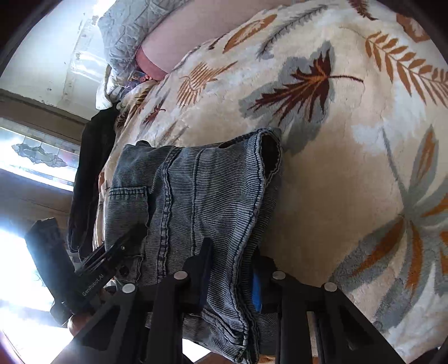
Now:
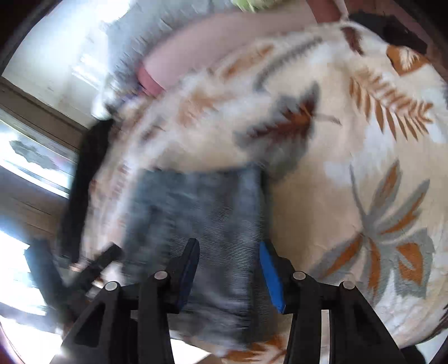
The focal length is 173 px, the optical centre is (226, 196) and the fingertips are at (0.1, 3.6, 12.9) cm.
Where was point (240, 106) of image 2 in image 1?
[245, 74]
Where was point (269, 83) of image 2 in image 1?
[275, 48]
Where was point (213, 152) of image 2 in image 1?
[219, 125]
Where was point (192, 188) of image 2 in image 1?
[191, 166]
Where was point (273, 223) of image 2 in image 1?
[294, 204]
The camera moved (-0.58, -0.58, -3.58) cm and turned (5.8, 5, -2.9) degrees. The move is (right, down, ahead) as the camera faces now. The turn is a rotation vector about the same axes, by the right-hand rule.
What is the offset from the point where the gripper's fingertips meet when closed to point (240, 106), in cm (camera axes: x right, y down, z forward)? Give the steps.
Same point in image 1: (245, 74)
Lens distortion: too large to triangulate
Depth by eye ≈ 25.7 cm
Right of the camera ≈ 2.3 cm
Down from the camera ≈ -14.8 cm
Offset = (right, down, depth) − fingertips = (2.3, -14.8, 25.7) − (0.1, 3.6, 12.9) = (2.2, -18.4, 12.8) cm
Would the fingertips close on that exact spot? no
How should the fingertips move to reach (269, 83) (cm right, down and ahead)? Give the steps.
Same point in image 1: (275, 48)
Lens distortion: too large to triangulate
Depth by eye ≈ 24.2 cm
Right of the camera ≈ 7.3 cm
Down from the camera ≈ -19.2 cm
Offset = (right, down, depth) − fingertips = (7.3, -19.2, 24.2) − (0.1, 3.6, 12.9) = (7.2, -22.8, 11.3) cm
Would the fingertips close on that exact spot? no
